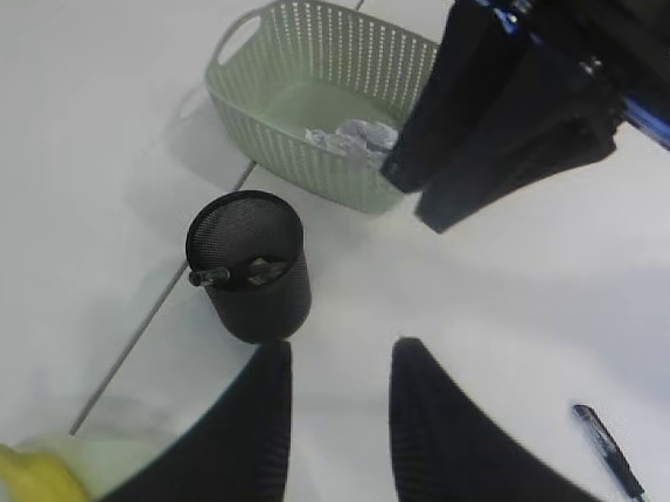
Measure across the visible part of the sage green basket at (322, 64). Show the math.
Actual span ≈ 17.1 cm
Edge pixels: (286, 178), (349, 10)
Span in pixels = √((349 − 286)² + (178 − 10)²) = 179 px
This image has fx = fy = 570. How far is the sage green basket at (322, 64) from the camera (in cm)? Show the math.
Distance from the camera = focal length × actual span ÷ span in pixels = 570 × 17.1 ÷ 179 = 54.5 cm
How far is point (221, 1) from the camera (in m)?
0.697
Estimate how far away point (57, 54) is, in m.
0.660
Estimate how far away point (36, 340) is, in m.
0.482
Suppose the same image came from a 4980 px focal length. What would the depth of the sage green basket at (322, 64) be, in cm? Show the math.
Distance from the camera = focal length × actual span ÷ span in pixels = 4980 × 17.1 ÷ 179 = 475.7 cm
